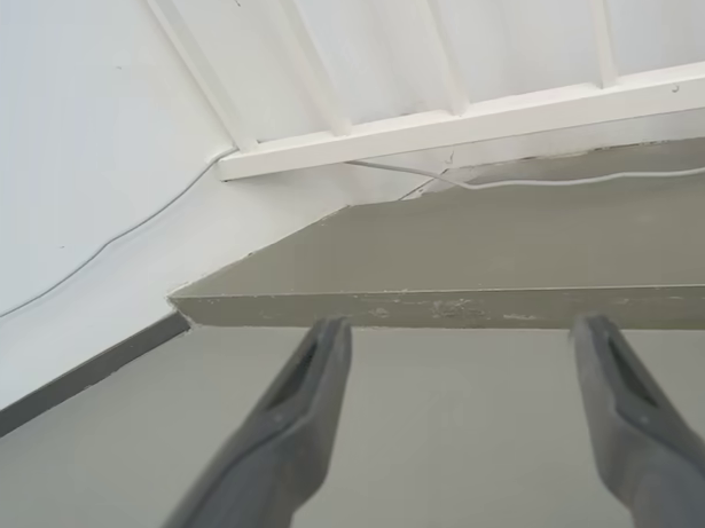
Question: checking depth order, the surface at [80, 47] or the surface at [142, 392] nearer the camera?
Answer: surface at [80, 47]

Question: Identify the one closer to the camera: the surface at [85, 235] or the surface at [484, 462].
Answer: surface at [484, 462]

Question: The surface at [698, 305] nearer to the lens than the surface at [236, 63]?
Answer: yes

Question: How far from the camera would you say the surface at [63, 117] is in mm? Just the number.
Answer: 905

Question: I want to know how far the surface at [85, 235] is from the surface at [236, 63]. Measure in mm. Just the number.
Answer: 377

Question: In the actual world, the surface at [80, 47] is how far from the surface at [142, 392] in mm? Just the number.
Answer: 550

